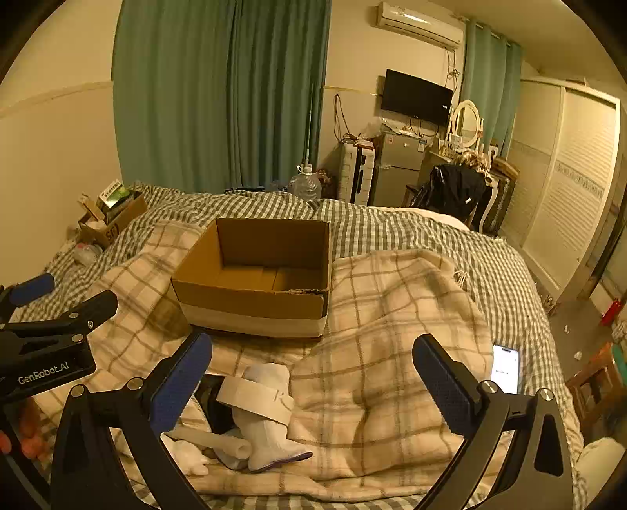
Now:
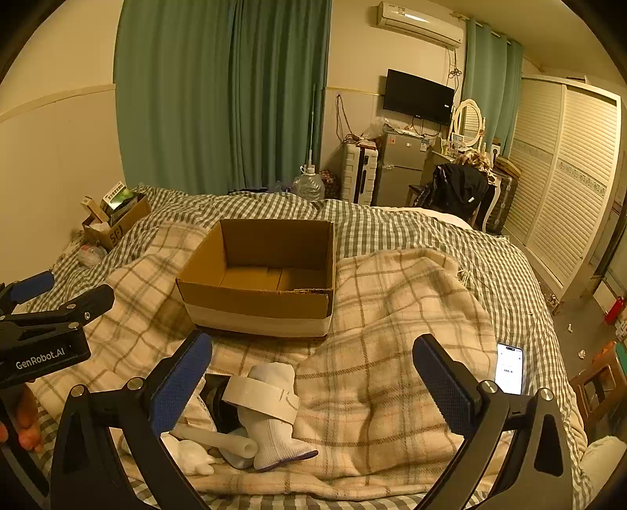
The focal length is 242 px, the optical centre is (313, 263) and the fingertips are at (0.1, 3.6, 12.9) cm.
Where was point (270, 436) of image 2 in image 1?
[265, 437]
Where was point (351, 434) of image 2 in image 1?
[346, 435]
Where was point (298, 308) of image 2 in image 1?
[293, 308]
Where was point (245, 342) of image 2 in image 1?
[239, 342]
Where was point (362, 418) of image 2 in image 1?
[357, 419]
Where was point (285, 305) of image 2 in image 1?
[279, 305]
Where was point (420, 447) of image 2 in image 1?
[415, 448]
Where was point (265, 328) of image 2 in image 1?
[259, 329]
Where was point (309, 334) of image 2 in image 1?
[304, 334]
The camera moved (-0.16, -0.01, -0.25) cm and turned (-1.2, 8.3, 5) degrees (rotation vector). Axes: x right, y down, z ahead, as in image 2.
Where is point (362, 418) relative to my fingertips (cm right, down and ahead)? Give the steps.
Match in image 1: (357, 419)
Lens distortion: too large to triangulate
Depth by eye: about 22.4 cm
Right of the camera: about 5.4 cm
Down from the camera: about 17.0 cm
Offset = (right, down, depth) - fingertips = (5.4, 17.0, 22.4) - (0.1, 3.6, 12.9) = (5.3, 13.4, 9.5) cm
Would the fingertips close on that exact spot? no
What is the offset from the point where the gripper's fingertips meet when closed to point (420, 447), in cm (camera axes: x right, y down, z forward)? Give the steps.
Match in image 1: (415, 448)
Lens distortion: too large to triangulate
Depth by eye: about 16.8 cm
Right of the camera: about 10.5 cm
Down from the camera: about 18.0 cm
Offset = (right, down, depth) - fingertips = (10.5, 18.0, 16.8) - (0.1, 3.6, 12.9) = (10.4, 14.4, 3.9) cm
Would the fingertips close on that exact spot? no
